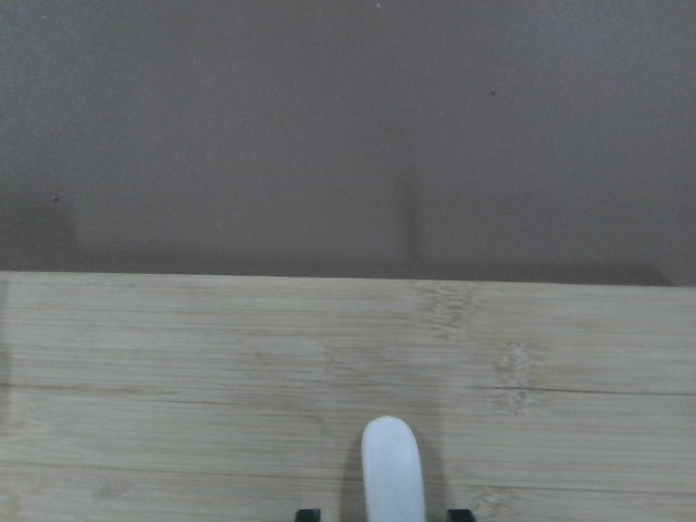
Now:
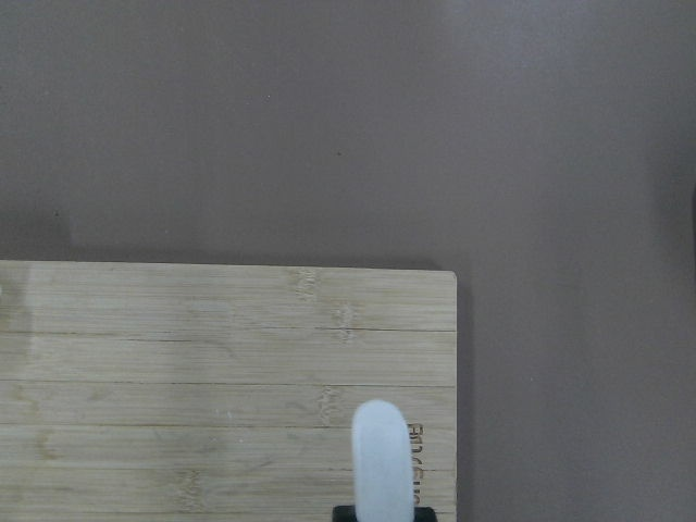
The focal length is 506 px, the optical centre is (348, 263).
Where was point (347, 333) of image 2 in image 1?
[521, 396]
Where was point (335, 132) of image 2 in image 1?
[485, 58]
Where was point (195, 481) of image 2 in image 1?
out of view
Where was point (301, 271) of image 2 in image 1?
[439, 288]
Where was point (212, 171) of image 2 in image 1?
[289, 127]
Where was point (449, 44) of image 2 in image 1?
out of view
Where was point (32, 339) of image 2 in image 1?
[11, 397]
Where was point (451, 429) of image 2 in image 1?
out of view
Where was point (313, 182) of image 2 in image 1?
[451, 140]
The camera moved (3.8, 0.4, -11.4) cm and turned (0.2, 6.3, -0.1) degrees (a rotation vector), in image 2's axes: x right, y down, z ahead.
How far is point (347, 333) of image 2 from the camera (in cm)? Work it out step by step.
Match in image 1: (521, 396)
Lens distortion: small
With the camera's turn undone = (521, 396) rotated by (-0.2, -6.3, 0.1) degrees = (461, 394)
Disparity in x = 461 - 347 = 114 px
Pixels from centre = 461 - 348 = 113 px
Depth = (focal length · move right - pixels from centre · move ahead) / disparity = (506 · 3.8 - 113 · (-11.4)) / 114 = (1922.8 - (-1288.2)) / 114 = 3211 / 114 = 28.2 cm
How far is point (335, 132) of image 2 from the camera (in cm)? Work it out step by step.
Match in image 1: (485, 58)
Lens distortion: small
With the camera's turn undone = (485, 58) rotated by (-0.2, -6.3, 0.1) degrees = (427, 65)
Disparity in x = 427 - 335 = 92 px
Pixels from centre = 427 - 348 = 79 px
Depth = (focal length · move right - pixels from centre · move ahead) / disparity = (506 · 3.8 - 79 · (-11.4)) / 92 = (1922.8 - (-900.6)) / 92 = 2823.4 / 92 = 30.7 cm
